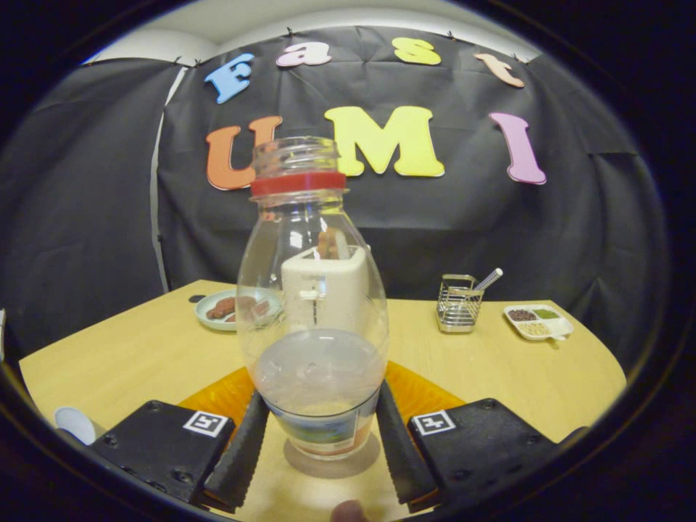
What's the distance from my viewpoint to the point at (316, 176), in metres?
Its depth is about 0.078 metres.
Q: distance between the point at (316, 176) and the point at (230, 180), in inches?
I'd say 31.7 inches.
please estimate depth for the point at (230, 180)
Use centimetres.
Close to 71.7 centimetres.
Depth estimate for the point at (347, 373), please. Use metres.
Its depth is about 0.084 metres.
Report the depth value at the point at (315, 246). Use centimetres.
Somewhere near 8.0 centimetres.
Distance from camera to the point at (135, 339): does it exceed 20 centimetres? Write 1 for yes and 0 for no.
1
